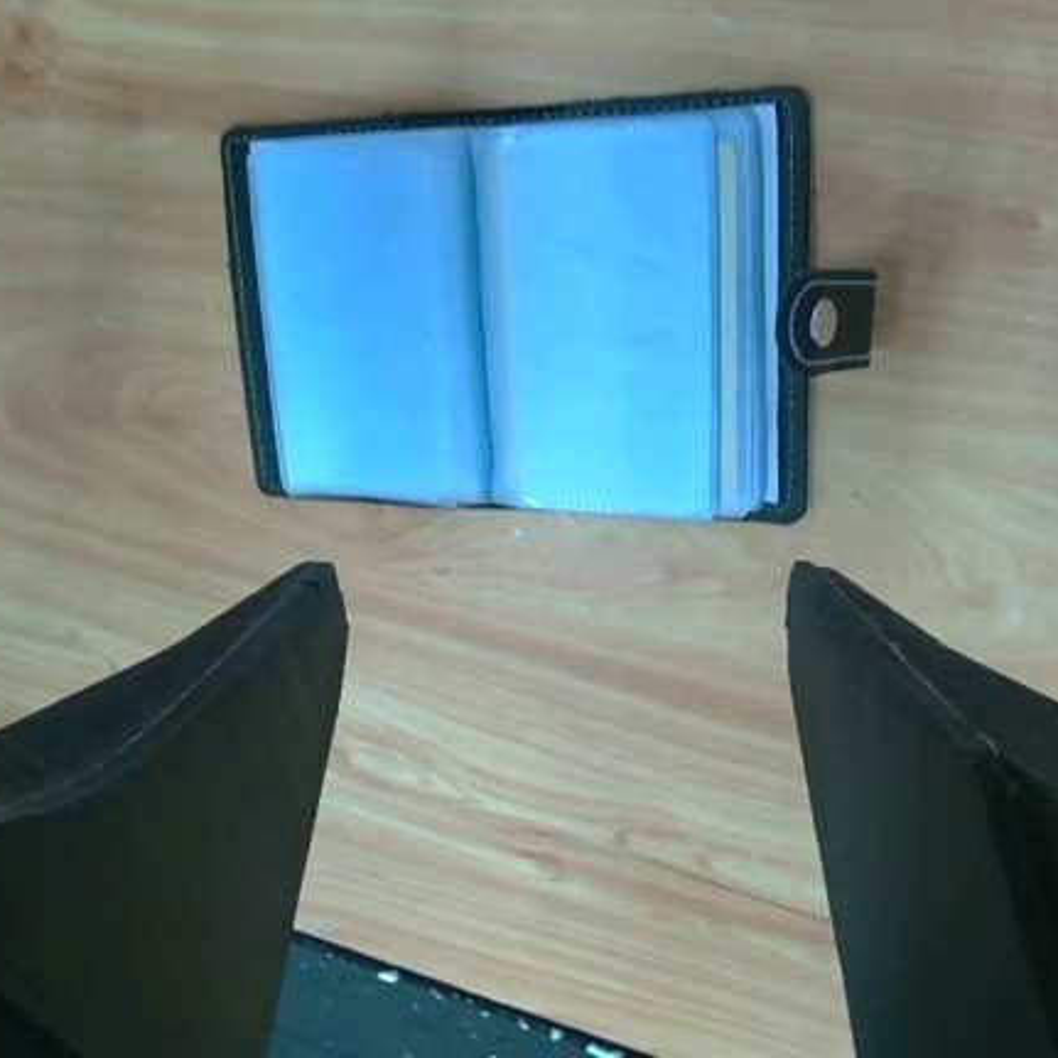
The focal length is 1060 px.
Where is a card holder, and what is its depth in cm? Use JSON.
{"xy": [362, 371], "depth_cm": 28.2}
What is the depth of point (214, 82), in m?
0.29
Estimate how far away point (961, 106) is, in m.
0.23
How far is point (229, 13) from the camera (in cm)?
28.0
